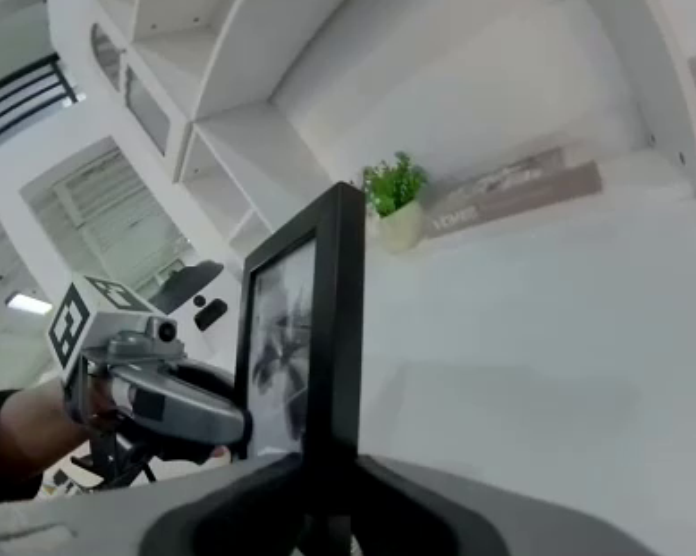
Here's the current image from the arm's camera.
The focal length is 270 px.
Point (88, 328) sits 137 mm from the camera.
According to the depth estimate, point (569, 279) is 215 mm from the camera.
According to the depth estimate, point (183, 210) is 1466 mm from the camera.
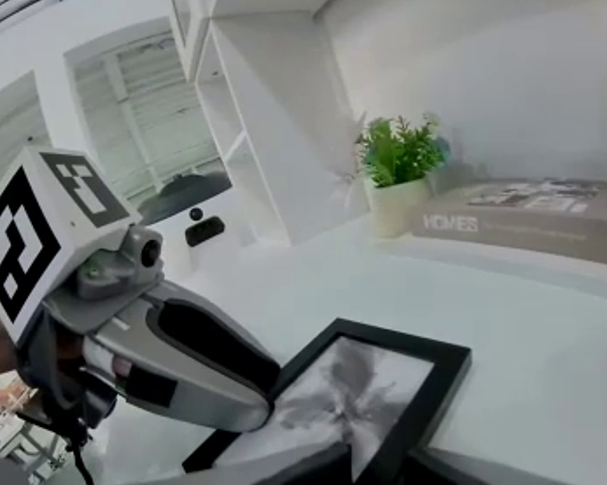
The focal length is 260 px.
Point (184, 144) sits 4553 mm from the camera.
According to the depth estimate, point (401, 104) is 502 mm from the camera.
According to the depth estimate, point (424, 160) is 366 mm from the camera.
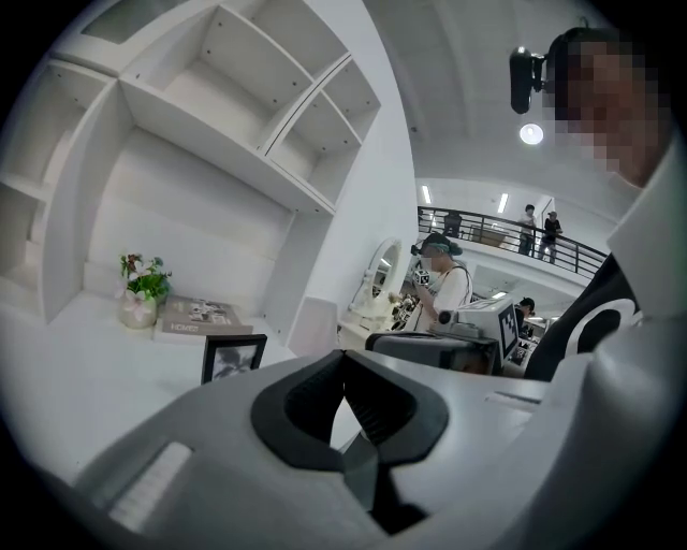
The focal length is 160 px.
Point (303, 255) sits 601 mm from the camera.
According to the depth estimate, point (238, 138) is 263 mm from the camera.
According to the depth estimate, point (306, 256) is 590 mm from the camera.
